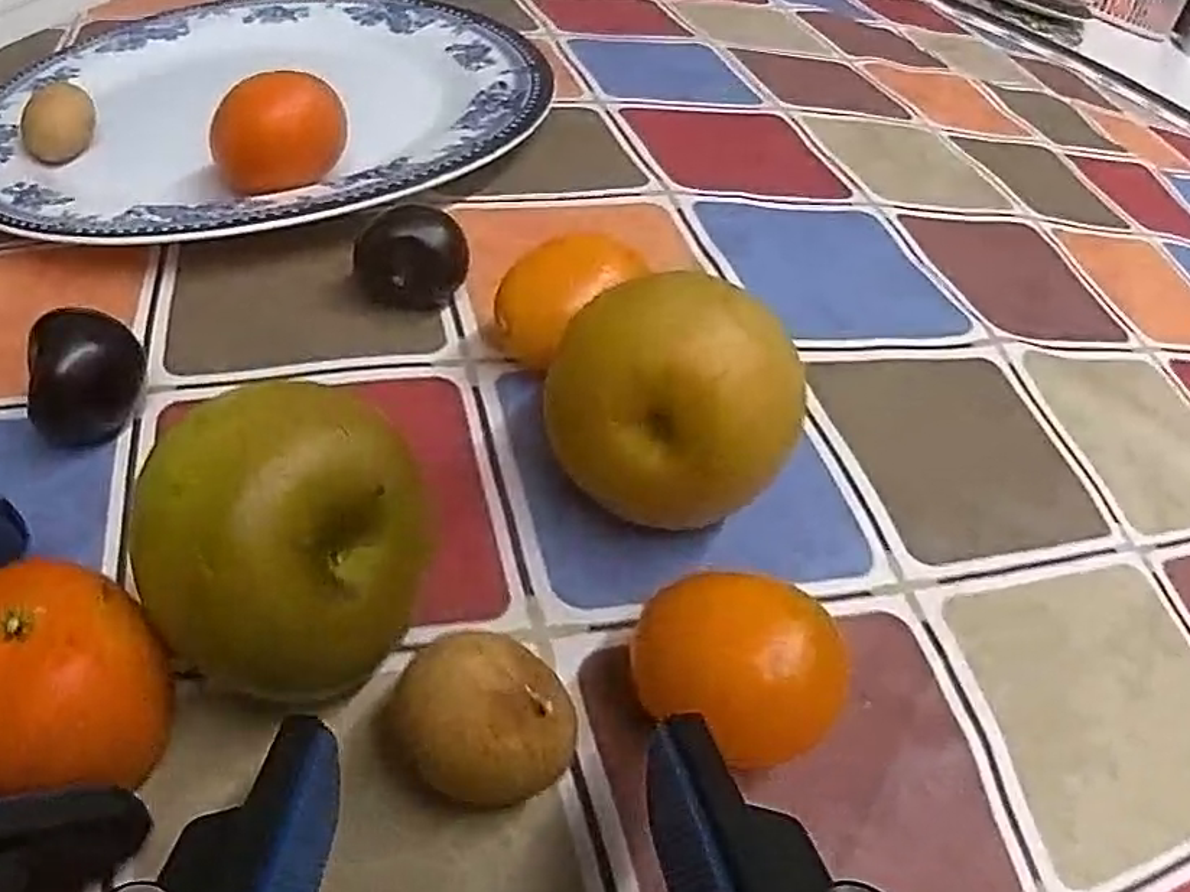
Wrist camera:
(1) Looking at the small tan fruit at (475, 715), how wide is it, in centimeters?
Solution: 2.7 cm.
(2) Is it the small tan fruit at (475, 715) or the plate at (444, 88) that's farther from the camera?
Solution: The plate.
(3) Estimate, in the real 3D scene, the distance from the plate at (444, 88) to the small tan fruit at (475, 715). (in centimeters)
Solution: 25.2 cm.
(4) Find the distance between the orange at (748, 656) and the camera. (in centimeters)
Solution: 12.7 cm.
